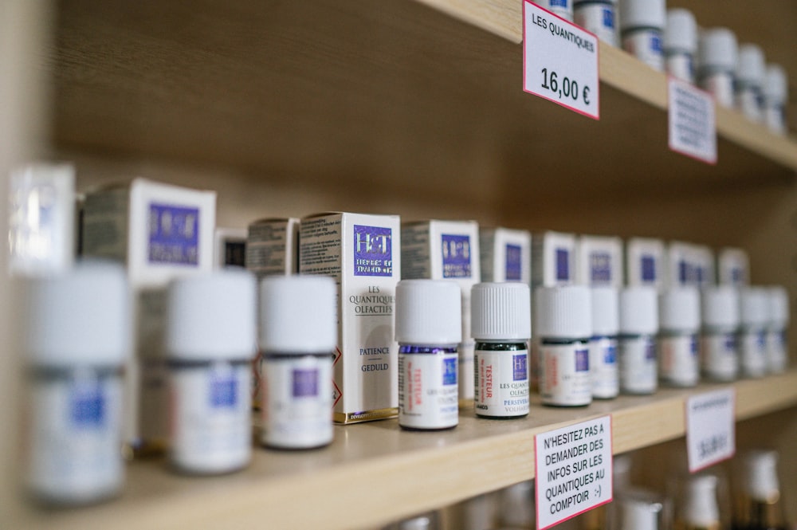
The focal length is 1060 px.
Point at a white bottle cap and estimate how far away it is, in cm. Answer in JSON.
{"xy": [79, 316], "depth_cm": 26.0}
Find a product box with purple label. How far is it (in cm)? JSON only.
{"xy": [359, 307], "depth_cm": 37.4}
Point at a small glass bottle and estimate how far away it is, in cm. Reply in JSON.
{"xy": [76, 382], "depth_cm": 26.0}
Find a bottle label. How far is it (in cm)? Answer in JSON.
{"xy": [501, 383], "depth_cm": 37.1}
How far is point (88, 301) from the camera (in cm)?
26.1
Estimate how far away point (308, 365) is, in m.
0.31
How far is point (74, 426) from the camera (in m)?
0.26
